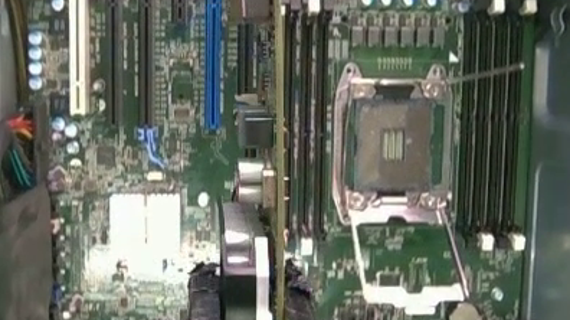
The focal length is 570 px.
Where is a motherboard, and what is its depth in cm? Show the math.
Position in the image: (409, 10)
Endpoints: (49, 112), (527, 123)
Size in pixels = sqrt((527 - 49)**2 + (123 - 112)**2) = 478 px
True size ~ 30.5 cm
Depth = focal length * true size / size in pixels = 570 * 30.5 / 478 = 36.4 cm
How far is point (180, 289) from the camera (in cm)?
36.7
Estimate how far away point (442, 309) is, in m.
0.374
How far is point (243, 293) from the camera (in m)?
0.131
